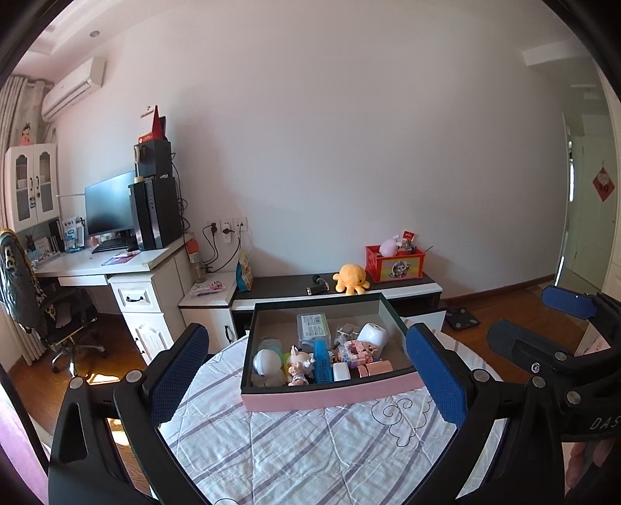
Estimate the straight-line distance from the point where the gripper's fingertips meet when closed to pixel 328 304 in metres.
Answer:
0.39

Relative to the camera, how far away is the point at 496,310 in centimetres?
152.3

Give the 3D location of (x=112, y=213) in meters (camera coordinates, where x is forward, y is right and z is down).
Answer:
(1.159, -1.248, -0.273)

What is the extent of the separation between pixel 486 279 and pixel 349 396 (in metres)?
2.06

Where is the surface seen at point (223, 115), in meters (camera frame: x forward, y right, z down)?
(1.200, -0.491, -0.840)

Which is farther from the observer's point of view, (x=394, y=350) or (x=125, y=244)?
(x=125, y=244)

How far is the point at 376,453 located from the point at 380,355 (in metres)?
0.20

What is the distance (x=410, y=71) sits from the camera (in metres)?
1.15

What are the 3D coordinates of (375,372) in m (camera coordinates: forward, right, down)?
(0.309, 0.102, 0.169)

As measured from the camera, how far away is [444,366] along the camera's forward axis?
0.236 feet

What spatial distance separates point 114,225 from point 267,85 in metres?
1.31

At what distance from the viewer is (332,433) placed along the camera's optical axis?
0.845 feet

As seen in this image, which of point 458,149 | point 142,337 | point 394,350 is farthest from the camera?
point 458,149

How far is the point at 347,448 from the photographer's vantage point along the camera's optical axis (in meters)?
0.23

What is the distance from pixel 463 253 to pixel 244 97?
1.89 meters

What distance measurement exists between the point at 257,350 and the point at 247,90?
4.651 feet

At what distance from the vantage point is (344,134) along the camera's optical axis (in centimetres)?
128.7

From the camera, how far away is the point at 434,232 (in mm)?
1502

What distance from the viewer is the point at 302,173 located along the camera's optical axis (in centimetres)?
134.3

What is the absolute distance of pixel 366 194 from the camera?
4.598ft

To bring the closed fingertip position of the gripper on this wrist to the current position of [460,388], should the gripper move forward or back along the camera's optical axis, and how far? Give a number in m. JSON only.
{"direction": "back", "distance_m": 0.071}

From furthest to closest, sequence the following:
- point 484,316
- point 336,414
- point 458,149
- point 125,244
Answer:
point 484,316, point 458,149, point 125,244, point 336,414

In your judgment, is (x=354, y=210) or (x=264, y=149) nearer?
(x=264, y=149)

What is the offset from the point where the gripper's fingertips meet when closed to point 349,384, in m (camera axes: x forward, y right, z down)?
(0.161, 0.061, 0.142)

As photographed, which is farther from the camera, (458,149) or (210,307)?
(458,149)

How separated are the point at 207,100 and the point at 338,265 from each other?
4.456 feet

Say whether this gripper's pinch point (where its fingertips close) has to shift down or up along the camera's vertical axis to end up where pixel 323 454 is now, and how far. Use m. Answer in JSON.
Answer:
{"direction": "down", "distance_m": 0.217}
